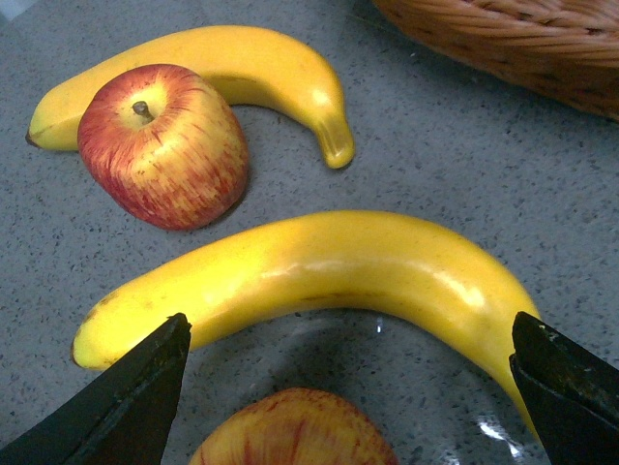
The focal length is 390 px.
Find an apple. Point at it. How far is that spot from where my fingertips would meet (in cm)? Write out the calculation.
Where the fingertips would meet: at (343, 319), depth ~ 10.2 cm
Apple: at (162, 144), depth ~ 15.0 cm
Forward = object depth - fingertip depth = 15.0 - 10.2 = 4.8 cm
Right of the fingertips ~ -6.6 cm
Down from the fingertips ~ -5.8 cm
Total distance = sqrt(forward**2 + right**2 + down**2) = sqrt(4.8**2 + (-6.6)**2 + (-5.8)**2) = 10.0 cm
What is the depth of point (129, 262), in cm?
20.3
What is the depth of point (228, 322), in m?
0.152
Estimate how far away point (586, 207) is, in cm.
17.5
